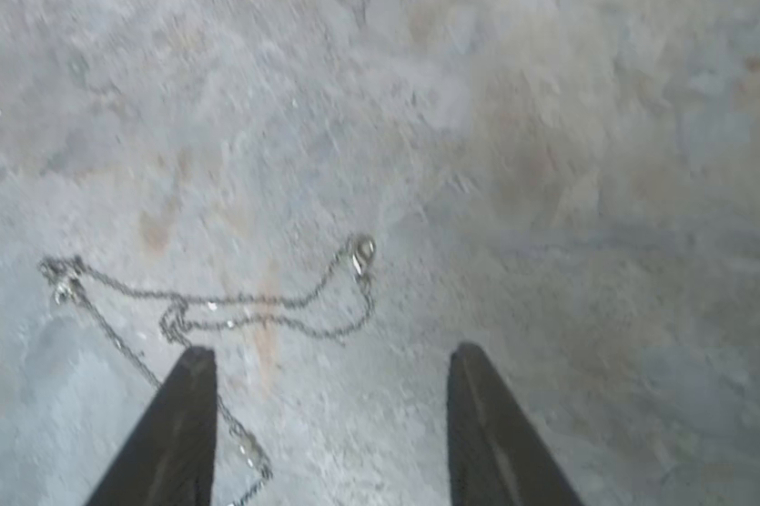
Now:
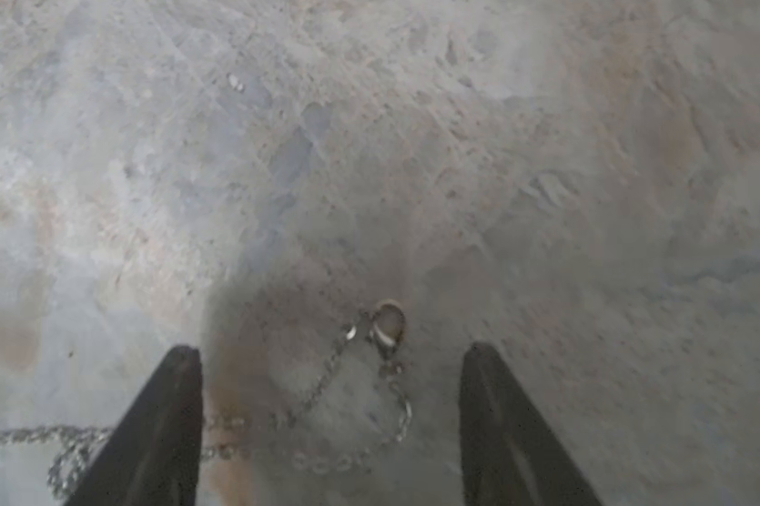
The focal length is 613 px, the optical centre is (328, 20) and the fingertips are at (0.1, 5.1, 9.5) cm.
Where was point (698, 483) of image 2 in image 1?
[542, 380]
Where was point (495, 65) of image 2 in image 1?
[437, 109]
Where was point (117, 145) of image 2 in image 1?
[227, 132]
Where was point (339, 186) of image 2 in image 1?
[345, 168]
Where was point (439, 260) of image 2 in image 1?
[397, 218]
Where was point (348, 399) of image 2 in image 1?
[336, 297]
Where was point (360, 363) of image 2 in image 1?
[345, 274]
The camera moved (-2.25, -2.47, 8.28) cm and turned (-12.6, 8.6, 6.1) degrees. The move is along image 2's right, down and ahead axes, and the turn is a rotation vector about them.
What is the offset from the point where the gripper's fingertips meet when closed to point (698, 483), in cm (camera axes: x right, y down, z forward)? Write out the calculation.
In image 1: (542, 380)
Lens distortion: small
Corrected for the turn = (542, 380) rotated by (12.6, -8.6, -6.1) degrees = (454, 191)
Disparity in y = 191 − 483 = -292 px
Pixels from centre = 191 − 20 = 171 px
Depth = (focal length × move down − pixels from centre × move ahead) / disparity = (613 × (-2.47) − 171 × 8.28) / (-292) = (-1514.11 − 1415.88) / (-292) = -2929.99 / (-292) = 10.0 cm
Right of the camera ≈ 6.1 cm
Down from the camera ≈ 7.0 cm
Offset = (right, down, depth) − fingertips = (6.1, 7.0, 10.0) − (0.1, 5.1, 9.5) = (6.0, 1.9, 0.5) cm
Is that point where the fingertips would close? no
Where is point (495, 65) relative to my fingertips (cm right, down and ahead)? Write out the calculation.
In image 1: (437, 109)
Lens distortion: small
Corrected for the turn = (437, 109) rotated by (12.6, -8.6, -6.1) degrees = (345, -34)
Disparity in x = 345 − 495 = -150 px
Pixels from centre = 345 − 328 = 17 px
Depth = (focal length × move right − pixels from centre × move ahead) / disparity = (613 × (-2.25) − 17 × 8.28) / (-150) = (-1379.25 − 140.76) / (-150) = -1520.01 / (-150) = 10.1 cm
Right of the camera = (x − centre x) × depth / focal length = (495 − 328) × 10.1 / 613 = 2.8 cm
Down from the camera = (y − centre y) × depth / focal length = (65 − 20) × 10.1 / 613 = 0.7 cm
Offset = (right, down, depth) − fingertips = (2.8, 0.7, 10.1) − (0.1, 5.1, 9.5) = (2.7, -4.4, 0.6) cm
Is that point where the fingertips would close? no
